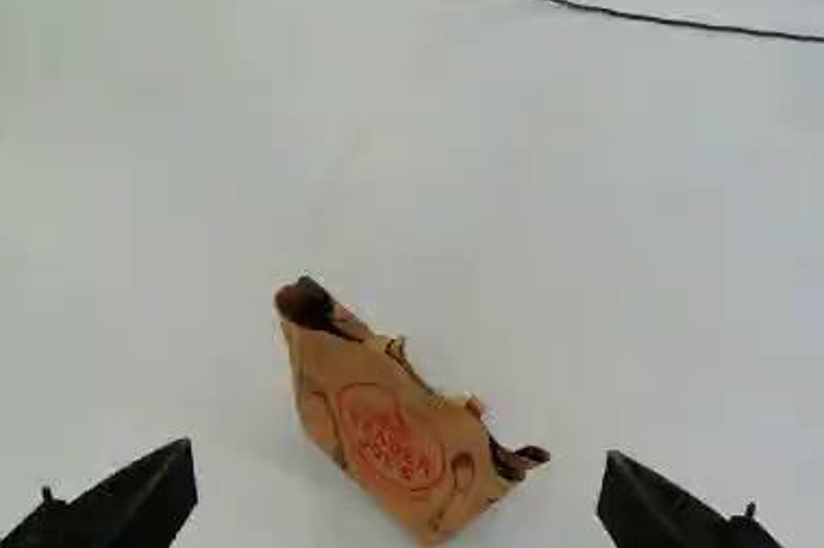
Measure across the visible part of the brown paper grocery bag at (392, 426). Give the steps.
Actual size ≈ 31.3 cm
Edge pixels: (287, 345), (491, 503)
Size in the image = √((491 - 287)² + (503 - 345)²) = 258 px
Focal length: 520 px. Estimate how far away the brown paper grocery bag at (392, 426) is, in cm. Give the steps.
Distance = focal length × actual size / size in the image = 520 × 31.3 / 258 = 63.1 cm
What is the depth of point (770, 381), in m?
0.955
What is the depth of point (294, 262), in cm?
101.3
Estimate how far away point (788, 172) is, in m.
1.122
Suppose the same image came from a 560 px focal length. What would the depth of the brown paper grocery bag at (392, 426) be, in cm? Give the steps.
Distance = focal length × actual size / size in the image = 560 × 31.3 / 258 = 67.9 cm
